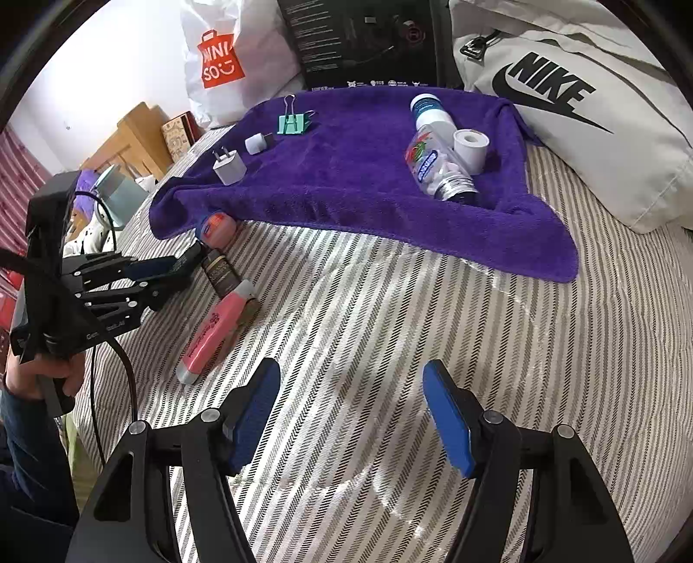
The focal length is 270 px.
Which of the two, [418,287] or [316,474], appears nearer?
[316,474]

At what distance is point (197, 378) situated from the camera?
160mm

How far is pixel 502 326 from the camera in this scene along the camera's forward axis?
137mm

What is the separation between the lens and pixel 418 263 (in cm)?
16.8

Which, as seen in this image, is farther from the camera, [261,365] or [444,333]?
[444,333]

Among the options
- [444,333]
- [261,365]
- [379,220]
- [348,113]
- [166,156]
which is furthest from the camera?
[166,156]

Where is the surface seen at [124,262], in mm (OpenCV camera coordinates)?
(-209, -29, 177)

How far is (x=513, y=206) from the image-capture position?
13.0 cm

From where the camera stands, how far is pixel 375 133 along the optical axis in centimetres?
24.5

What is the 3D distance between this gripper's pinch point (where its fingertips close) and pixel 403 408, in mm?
35

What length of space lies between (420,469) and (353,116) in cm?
34.8

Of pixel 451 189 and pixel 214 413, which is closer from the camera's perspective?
pixel 214 413

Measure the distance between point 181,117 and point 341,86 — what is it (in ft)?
1.88

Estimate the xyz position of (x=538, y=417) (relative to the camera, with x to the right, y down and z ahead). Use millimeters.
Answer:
(102, 67, 108)

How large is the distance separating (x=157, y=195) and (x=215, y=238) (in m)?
0.11

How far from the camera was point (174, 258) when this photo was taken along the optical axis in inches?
8.39

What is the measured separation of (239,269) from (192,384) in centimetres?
9.7

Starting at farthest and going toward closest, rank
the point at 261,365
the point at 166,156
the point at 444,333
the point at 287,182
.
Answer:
the point at 166,156 → the point at 287,182 → the point at 444,333 → the point at 261,365

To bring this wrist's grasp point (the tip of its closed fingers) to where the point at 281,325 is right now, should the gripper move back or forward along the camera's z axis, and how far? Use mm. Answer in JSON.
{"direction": "forward", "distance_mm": 39}

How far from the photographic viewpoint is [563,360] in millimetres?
118

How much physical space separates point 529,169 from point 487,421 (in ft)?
0.78

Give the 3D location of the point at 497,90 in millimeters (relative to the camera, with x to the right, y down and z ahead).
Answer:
(158, -222, 194)

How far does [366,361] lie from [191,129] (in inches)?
33.50

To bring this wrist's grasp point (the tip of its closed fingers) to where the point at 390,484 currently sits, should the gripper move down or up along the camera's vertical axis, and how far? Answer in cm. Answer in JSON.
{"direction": "down", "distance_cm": 6.1}

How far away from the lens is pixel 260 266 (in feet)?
0.64

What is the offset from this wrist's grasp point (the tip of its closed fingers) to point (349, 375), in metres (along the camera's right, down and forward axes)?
(-0.003, 0.009, 0.015)

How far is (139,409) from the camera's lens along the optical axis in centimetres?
15.7
